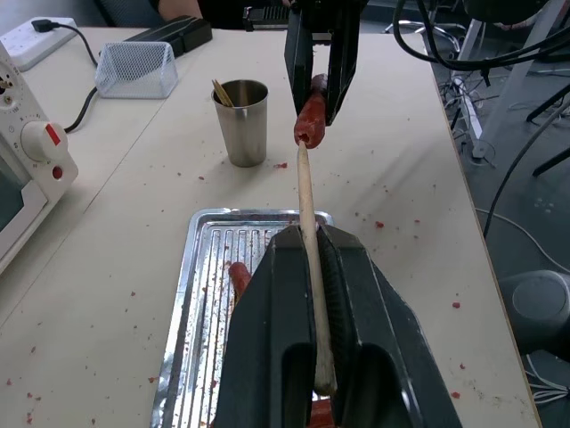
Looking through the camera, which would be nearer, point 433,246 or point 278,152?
point 433,246

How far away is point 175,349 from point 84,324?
0.083 m

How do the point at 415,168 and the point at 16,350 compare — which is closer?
the point at 16,350

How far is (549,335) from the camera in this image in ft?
1.251

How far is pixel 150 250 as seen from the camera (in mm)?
324

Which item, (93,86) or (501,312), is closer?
(501,312)

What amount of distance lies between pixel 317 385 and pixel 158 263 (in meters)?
0.273

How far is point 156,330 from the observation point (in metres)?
0.268

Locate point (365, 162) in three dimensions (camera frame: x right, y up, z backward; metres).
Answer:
(0.095, 0.060, -0.402)

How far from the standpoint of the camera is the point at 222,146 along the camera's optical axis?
0.437 m

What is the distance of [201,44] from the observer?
0.670 metres

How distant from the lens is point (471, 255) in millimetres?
304

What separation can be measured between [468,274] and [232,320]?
27.9 cm

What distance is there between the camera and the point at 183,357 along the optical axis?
0.248 metres

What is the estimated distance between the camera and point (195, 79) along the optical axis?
1.857 ft

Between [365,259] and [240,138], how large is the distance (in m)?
0.322

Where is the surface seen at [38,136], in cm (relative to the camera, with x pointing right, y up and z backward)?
(-21.0, 6.7, -29.7)

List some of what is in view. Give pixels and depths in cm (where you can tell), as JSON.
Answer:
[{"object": "clear mesh-patterned tub", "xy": [135, 69]}, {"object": "metal cup", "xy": [244, 120], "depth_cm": 36.1}, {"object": "skewer", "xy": [306, 196], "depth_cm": 11.1}]
